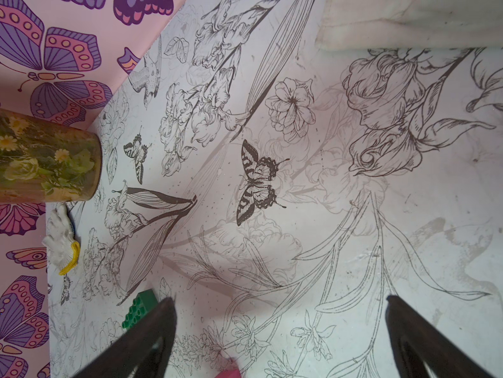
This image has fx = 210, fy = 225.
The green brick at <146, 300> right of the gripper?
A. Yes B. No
B.
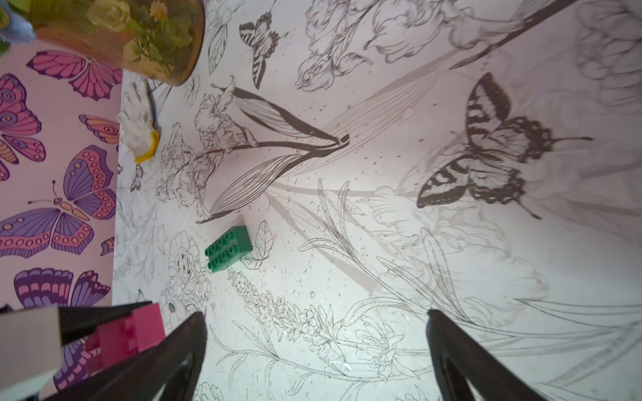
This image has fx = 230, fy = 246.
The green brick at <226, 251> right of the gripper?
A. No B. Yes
A.
